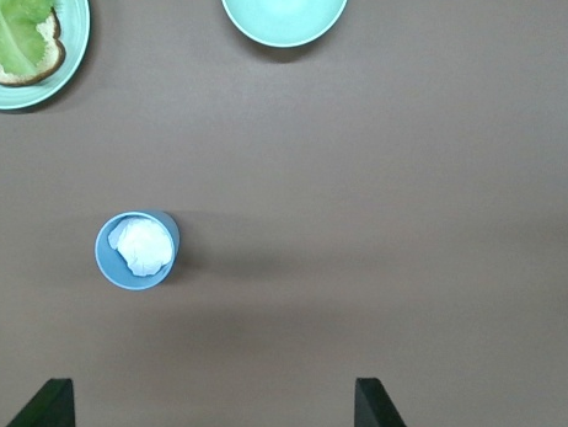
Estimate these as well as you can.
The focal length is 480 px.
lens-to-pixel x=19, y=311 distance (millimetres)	562
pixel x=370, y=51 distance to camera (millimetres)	548
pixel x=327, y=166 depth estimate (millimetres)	563
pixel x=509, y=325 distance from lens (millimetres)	608
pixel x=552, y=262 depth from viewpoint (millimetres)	600
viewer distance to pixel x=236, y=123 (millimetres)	549
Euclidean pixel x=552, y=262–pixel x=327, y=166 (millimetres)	298
